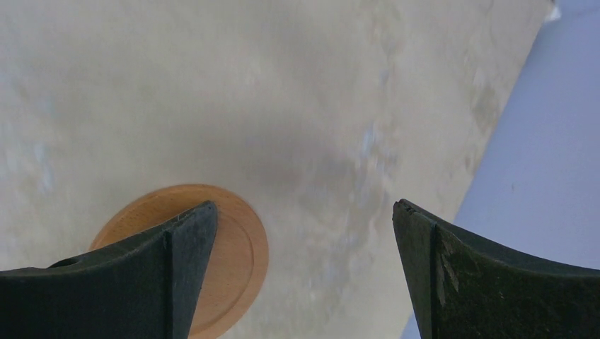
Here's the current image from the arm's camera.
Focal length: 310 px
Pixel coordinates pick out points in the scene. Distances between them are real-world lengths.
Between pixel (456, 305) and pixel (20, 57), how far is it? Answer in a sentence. I get 6.6 in.
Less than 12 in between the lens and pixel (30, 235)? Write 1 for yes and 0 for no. 1
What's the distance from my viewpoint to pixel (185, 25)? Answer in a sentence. Pixel (185, 25) sits about 5.4 in away.
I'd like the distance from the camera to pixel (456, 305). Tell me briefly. Depth: 3.4 in.
